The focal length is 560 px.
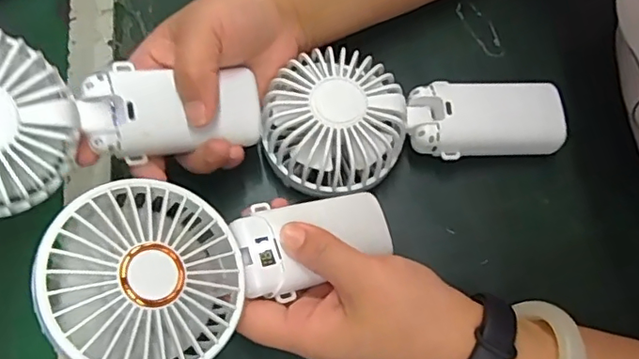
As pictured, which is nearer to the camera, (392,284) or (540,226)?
(392,284)

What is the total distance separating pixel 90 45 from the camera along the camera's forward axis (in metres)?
0.40

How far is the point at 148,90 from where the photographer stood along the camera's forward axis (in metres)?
0.29

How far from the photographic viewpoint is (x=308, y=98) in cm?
32.7

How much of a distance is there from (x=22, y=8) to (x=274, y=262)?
0.31 metres

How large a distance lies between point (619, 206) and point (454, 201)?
106 mm

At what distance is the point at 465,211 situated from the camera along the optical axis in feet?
1.17

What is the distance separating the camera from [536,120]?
35.2 cm

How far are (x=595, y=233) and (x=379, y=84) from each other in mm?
165

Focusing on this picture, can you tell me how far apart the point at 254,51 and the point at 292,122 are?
1.81 inches

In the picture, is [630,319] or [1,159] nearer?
[1,159]

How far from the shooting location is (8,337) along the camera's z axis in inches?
12.81

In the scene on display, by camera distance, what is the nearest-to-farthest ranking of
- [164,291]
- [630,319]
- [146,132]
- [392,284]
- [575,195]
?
[164,291]
[392,284]
[146,132]
[630,319]
[575,195]

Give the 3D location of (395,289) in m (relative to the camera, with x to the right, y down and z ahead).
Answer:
(0.035, 0.052, 0.258)

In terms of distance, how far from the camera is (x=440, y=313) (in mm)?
257

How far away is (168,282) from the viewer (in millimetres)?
236

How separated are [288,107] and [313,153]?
0.03 m

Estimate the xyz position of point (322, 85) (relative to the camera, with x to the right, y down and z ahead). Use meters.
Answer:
(0.002, -0.054, 0.331)

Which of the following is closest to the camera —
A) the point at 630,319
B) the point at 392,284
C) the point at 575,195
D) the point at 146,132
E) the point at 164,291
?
the point at 164,291

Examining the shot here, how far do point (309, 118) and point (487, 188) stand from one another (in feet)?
0.42

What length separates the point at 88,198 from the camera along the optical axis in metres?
0.24

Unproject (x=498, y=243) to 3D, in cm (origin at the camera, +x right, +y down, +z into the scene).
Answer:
(11.1, 4.0, 34.7)

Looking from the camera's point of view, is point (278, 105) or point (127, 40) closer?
point (278, 105)
